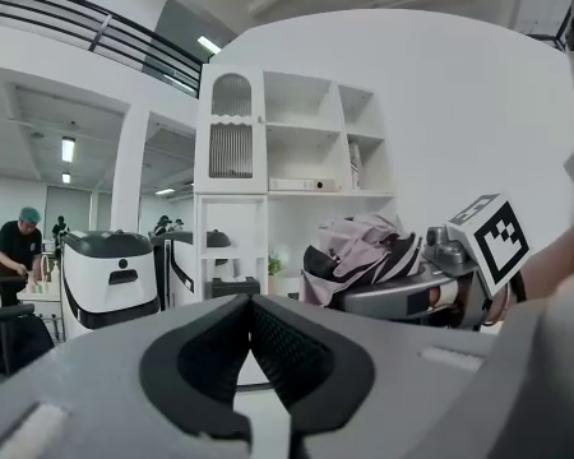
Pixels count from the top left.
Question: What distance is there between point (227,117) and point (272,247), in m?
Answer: approx. 0.618 m

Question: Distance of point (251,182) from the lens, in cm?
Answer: approx. 75.2 cm

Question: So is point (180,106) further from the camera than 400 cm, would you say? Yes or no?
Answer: no

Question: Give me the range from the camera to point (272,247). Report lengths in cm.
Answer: approx. 89.1 cm

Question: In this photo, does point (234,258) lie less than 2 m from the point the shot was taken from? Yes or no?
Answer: yes

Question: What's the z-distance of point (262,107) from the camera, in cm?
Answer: approx. 75.8 cm

